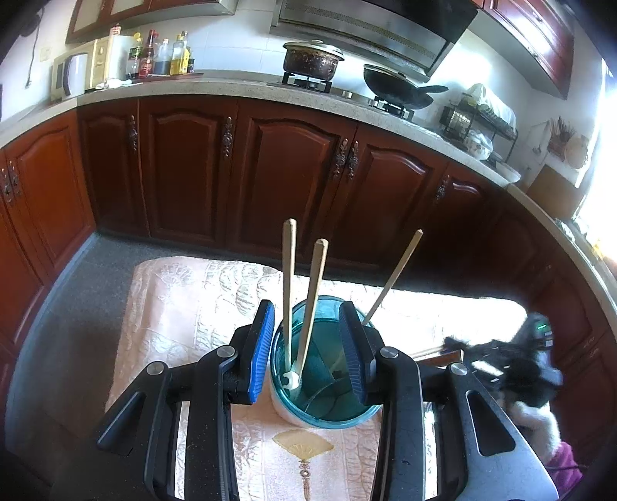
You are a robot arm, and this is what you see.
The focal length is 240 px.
closer one? the spot at pixel [414, 377] / the spot at pixel [209, 320]

The spot at pixel [414, 377]

Distance from camera: which is greater, the spot at pixel [268, 411] or the spot at pixel [450, 380]?

The spot at pixel [268, 411]

depth from camera for the spot at pixel [108, 215]
Give it in cm. Round it. Say it as you would aloud.

Eighty-eight centimetres

Does the spot at pixel [344, 279] lie beyond 80 centimetres of the camera? (yes/no)

Yes

